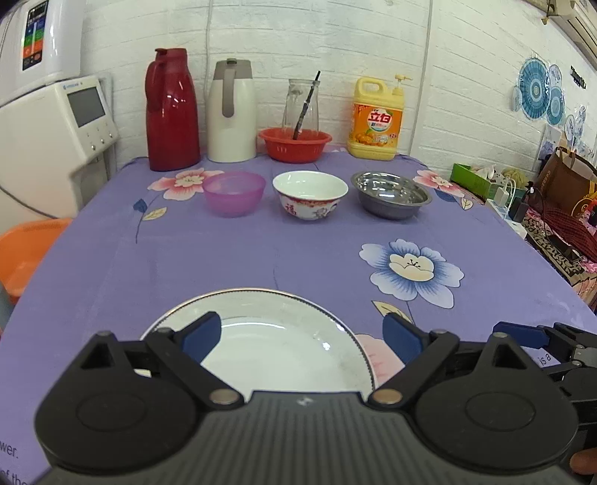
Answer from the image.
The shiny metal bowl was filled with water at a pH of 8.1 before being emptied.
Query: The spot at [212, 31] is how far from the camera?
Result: 21.6 inches
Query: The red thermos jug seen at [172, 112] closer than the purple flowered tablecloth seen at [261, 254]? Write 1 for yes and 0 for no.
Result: 0
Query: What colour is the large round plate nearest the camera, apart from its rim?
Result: White
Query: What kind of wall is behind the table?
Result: Behind the table is a white-painted brick wall.
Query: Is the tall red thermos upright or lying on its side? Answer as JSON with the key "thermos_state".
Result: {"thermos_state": "upright"}
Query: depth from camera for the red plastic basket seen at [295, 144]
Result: 24.1 inches
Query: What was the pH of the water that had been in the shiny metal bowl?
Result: The water that had been in the metal bowl had a pH of 8.1.
